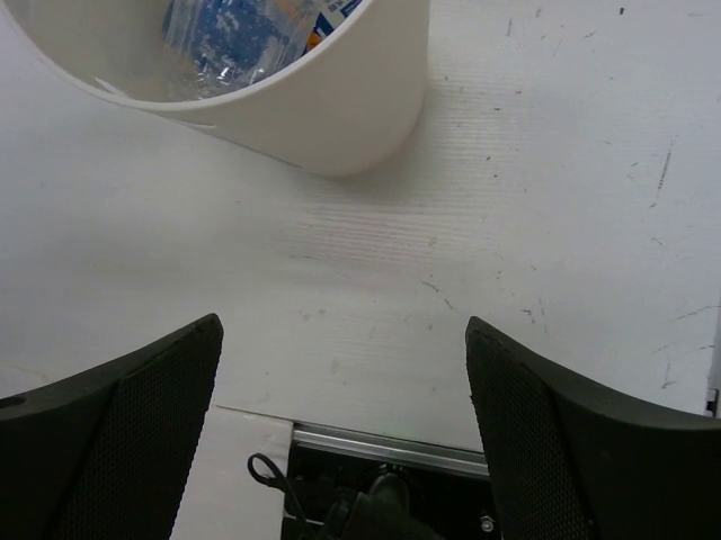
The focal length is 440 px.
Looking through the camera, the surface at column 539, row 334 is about 376 millimetres away.
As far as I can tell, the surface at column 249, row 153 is 418 millimetres from the camera.
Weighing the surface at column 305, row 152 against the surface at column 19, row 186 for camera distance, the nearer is the surface at column 305, row 152.
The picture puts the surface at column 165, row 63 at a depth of 258 millimetres.
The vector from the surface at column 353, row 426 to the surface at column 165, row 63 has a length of 326 millimetres.
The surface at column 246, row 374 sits 430 millimetres from the camera.
